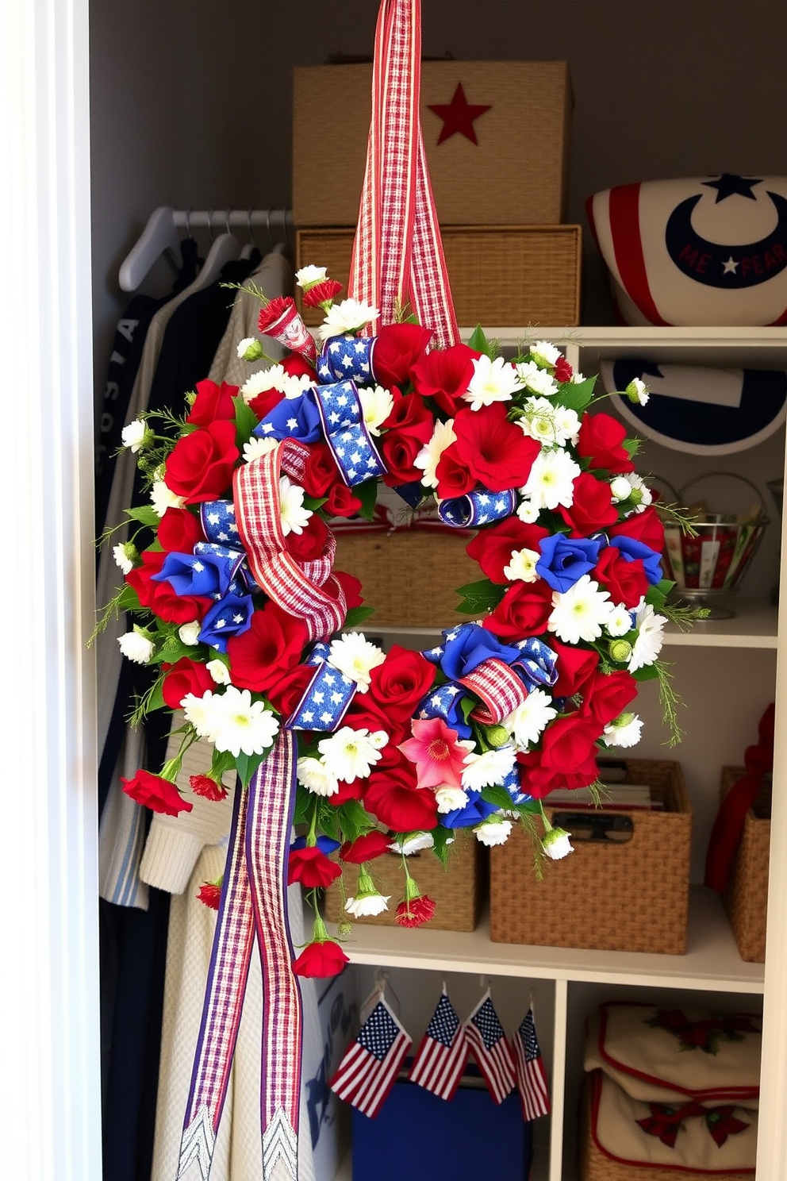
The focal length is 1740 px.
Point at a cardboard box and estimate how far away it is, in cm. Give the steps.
Position in the image: (458, 161)
Edges: (293, 144), (566, 140)
Span in the image = √((566 − 293)² + (144 − 140)²) = 273 px
Actual span ≈ 35.8 cm
Distance = focal length × actual span / span in the image = 1740 × 35.8 / 273 = 228.2 cm
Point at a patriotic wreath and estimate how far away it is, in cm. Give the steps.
Position in the image: (297, 609)
Edges: (338, 285), (432, 910)
Span in the image = √((432 − 338)² + (910 − 285)²) = 632 px
Actual span ≈ 55.6 cm
Distance = focal length × actual span / span in the image = 1740 × 55.6 / 632 = 153.1 cm
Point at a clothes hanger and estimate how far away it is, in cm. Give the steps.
Position in the image: (151, 248)
Edges: (123, 290), (174, 210)
Span in the image = √((174 − 123)² + (290 − 210)²) = 95 px
Actual span ≈ 12.9 cm
Distance = focal length × actual span / span in the image = 1740 × 12.9 / 95 = 236.3 cm
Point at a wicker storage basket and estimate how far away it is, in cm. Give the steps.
Position in the image: (484, 271)
Edges: (297, 254), (578, 278)
Span in the image = √((578 − 297)² + (278 − 254)²) = 282 px
Actual span ≈ 37.1 cm
Distance = focal length × actual span / span in the image = 1740 × 37.1 / 282 = 228.9 cm
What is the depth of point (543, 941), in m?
2.386
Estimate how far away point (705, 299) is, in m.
2.266
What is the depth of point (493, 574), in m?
1.546
